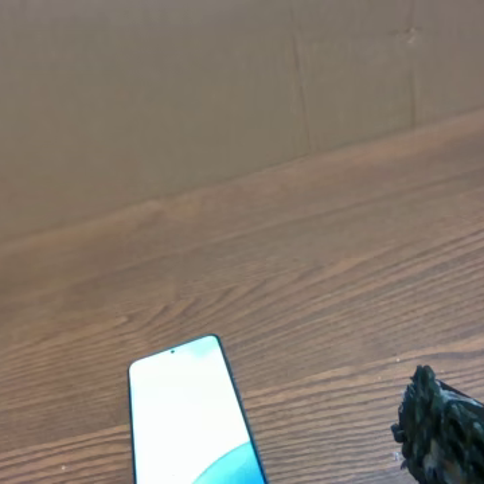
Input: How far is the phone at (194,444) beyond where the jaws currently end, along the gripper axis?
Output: 114 mm
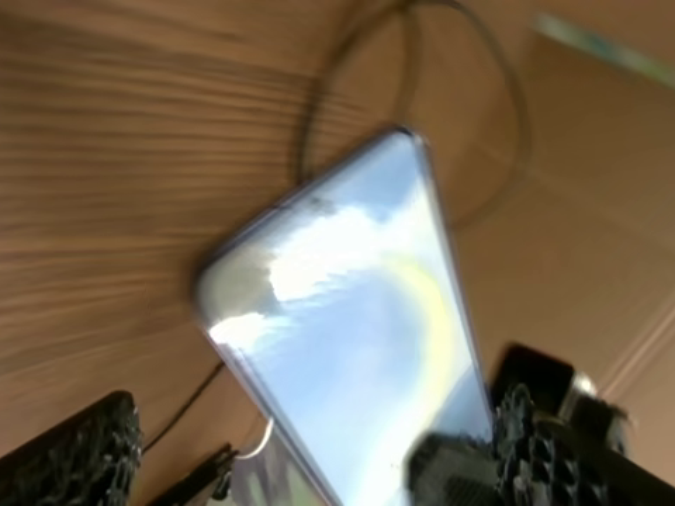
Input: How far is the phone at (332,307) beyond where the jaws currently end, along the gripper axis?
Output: 27 mm
